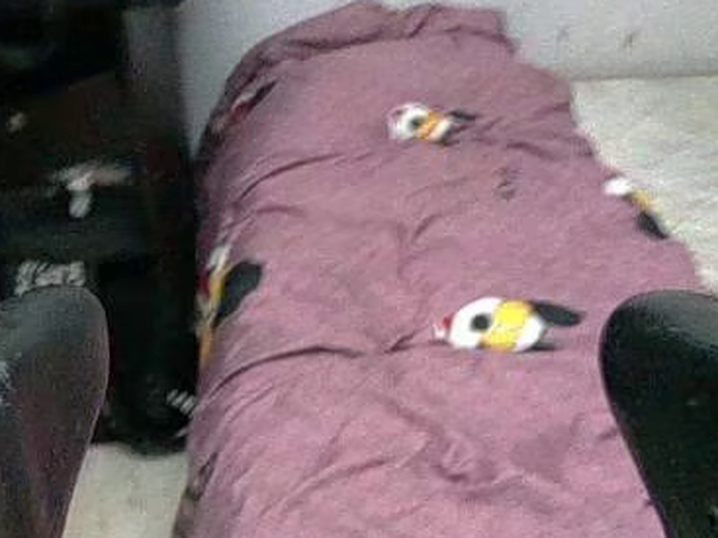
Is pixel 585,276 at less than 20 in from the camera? No
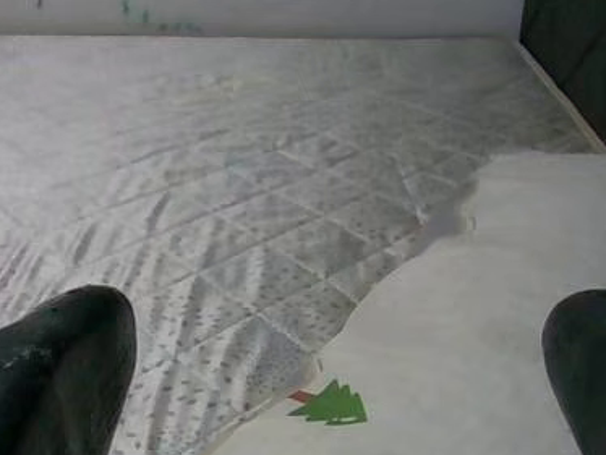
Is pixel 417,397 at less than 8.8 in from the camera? No
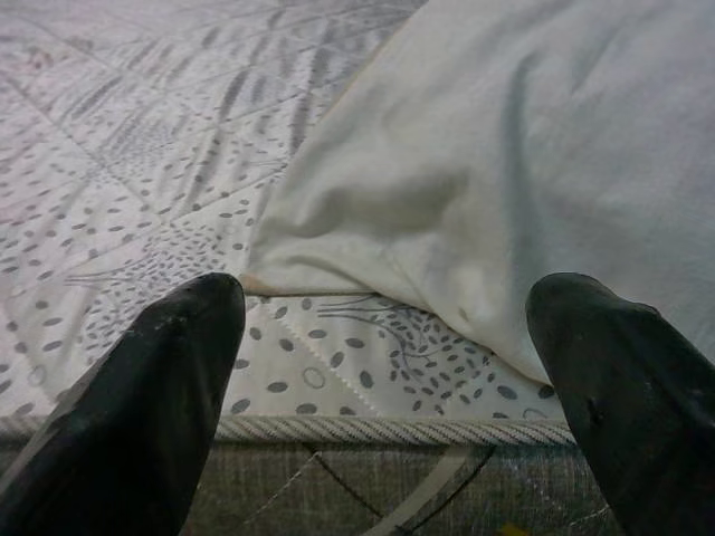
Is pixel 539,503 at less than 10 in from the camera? Yes
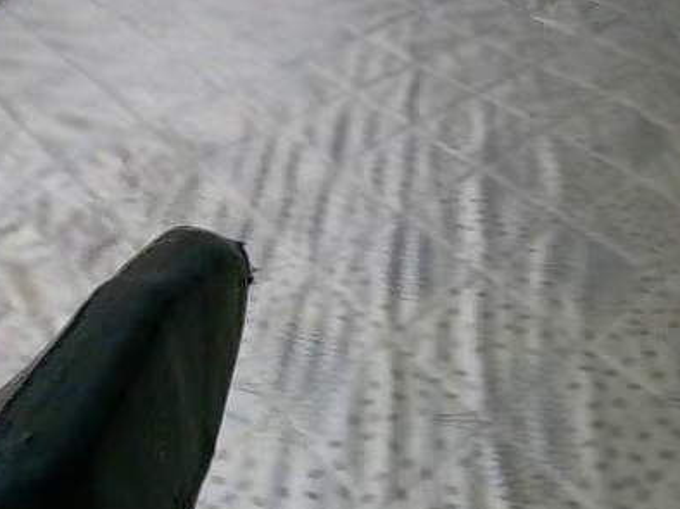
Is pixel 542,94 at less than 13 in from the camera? No
